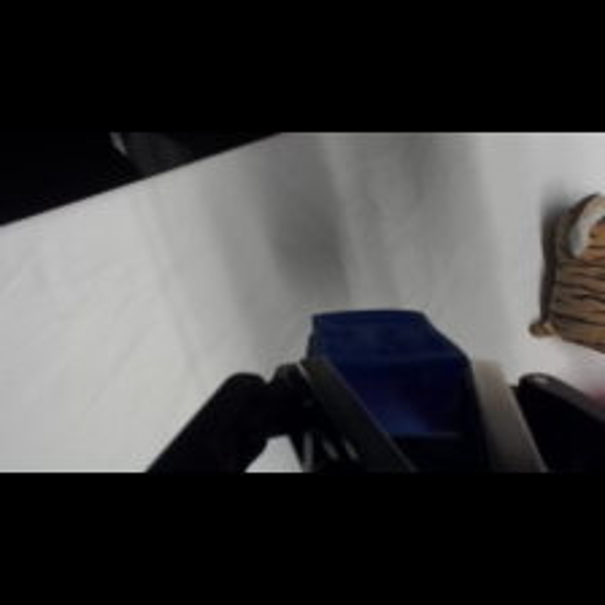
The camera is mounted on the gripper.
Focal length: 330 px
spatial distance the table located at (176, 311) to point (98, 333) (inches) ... 3.2
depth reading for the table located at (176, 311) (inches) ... 12.7
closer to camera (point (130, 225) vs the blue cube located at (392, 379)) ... blue cube located at (392, 379)
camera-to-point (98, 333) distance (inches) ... 12.8
